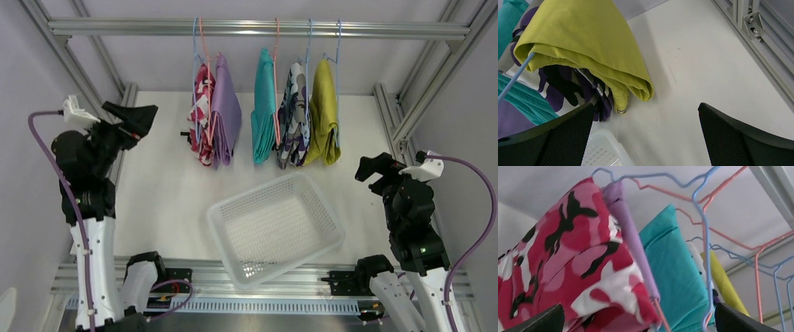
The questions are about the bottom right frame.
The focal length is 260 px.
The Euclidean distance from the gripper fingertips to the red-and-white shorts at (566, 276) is 22.7cm.
